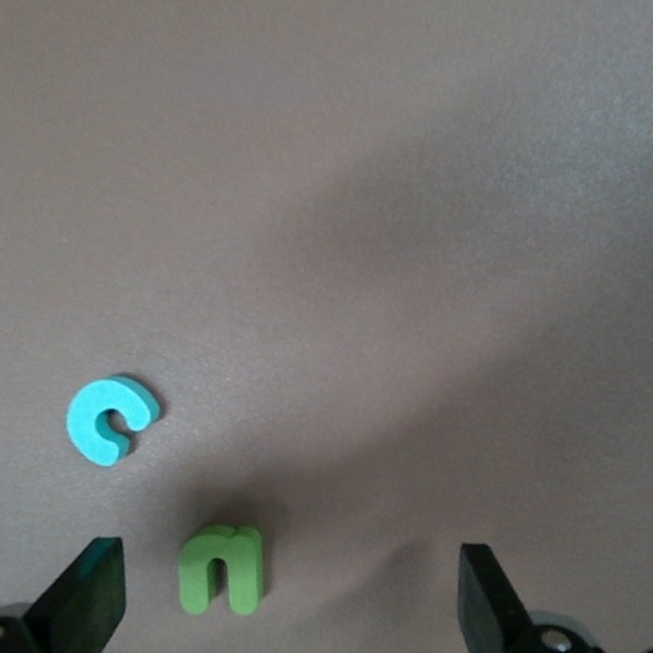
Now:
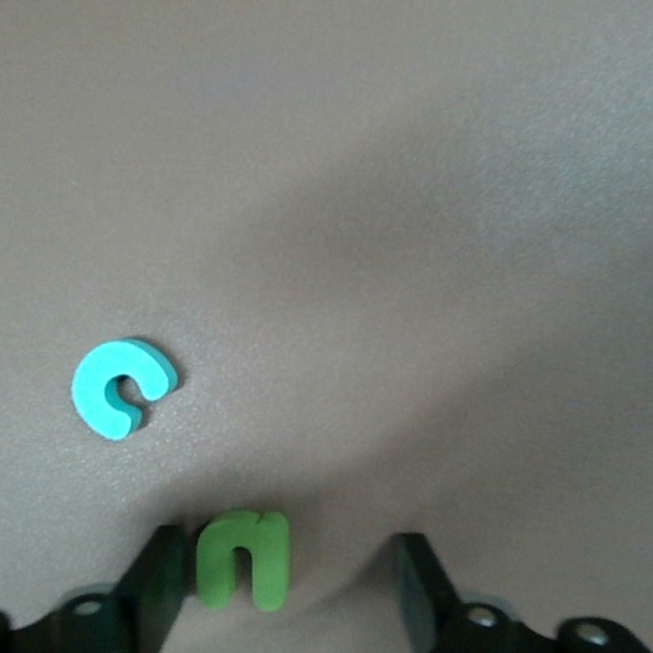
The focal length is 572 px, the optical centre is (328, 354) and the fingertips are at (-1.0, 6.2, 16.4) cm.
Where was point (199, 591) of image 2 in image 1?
[180, 600]
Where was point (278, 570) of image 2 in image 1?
[252, 578]
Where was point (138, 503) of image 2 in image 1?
[129, 520]
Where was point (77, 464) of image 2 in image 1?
[74, 486]
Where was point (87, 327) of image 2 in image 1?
[79, 365]
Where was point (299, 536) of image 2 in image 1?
[275, 544]
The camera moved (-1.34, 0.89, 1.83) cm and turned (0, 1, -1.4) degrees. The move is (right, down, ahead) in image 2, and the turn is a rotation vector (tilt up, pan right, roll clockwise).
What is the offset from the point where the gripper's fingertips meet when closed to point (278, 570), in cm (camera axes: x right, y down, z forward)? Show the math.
Match in image 1: (252, 578)
Lens distortion: small
Corrected for the turn = (252, 578) rotated by (0, -1, 1.4) degrees = (236, 577)
Shift in x = 236 - 278 = -42 px
Pixels from centre = 236 - 328 = -92 px
Depth = (focal length × move right - pixels from centre × move ahead) / shift = (572 × (-1.34) - (-92) × 1.83) / (-42) = (-766.48 - (-168.36)) / (-42) = -598.12 / (-42) = 14.2 cm
Right of the camera = (x - centre x) × depth / focal length = (278 - 328) × 14.2 / 572 = -1.2 cm
Down from the camera = (y - centre y) × depth / focal length = (570 - 354) × 14.2 / 572 = 5.4 cm
From the fingertips = (right, down, depth) - fingertips = (-1.2, 5.4, 14.2) - (-1.0, 6.2, 16.4) = (-0.2, -0.8, -2.2) cm
Between the fingers? maybe
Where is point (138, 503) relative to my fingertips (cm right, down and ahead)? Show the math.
Match in image 1: (129, 520)
Lens distortion: small
Corrected for the turn = (129, 520) rotated by (0, -1, 1.4) degrees = (114, 516)
Shift in x = 114 - 138 = -24 px
Pixels from centre = 114 - 328 = -214 px
Depth = (focal length × move right - pixels from centre × move ahead) / shift = (572 × (-1.34) - (-214) × 1.83) / (-24) = (-766.48 - (-391.62)) / (-24) = -374.86 / (-24) = 15.6 cm
Right of the camera = (x - centre x) × depth / focal length = (138 - 328) × 15.6 / 572 = -5.2 cm
Down from the camera = (y - centre y) × depth / focal length = (503 - 354) × 15.6 / 572 = 4.1 cm
From the fingertips = (right, down, depth) - fingertips = (-5.2, 4.1, 15.6) - (-1.0, 6.2, 16.4) = (-4.2, -2.1, -0.8) cm
Between the fingers? no
